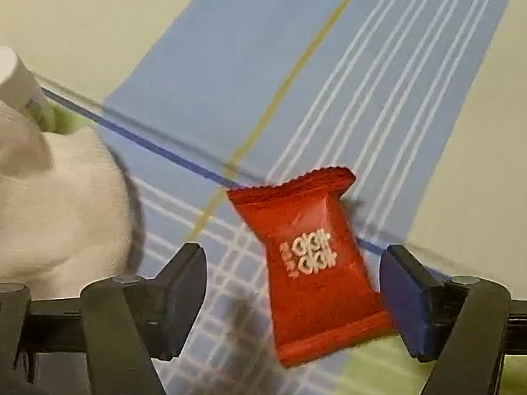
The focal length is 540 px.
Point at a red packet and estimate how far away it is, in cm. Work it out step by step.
Position in the image: (327, 307)
Edges: (289, 182), (341, 348)
Size in pixels = sqrt((341 - 289)^2 + (348 - 182)^2) = 174 px
Actual size ≈ 6.2 cm
Depth = focal length * actual size / size in pixels = 540 * 6.2 / 174 = 19.2 cm
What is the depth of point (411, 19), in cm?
26.3
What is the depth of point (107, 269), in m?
0.185
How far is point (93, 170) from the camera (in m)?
0.202
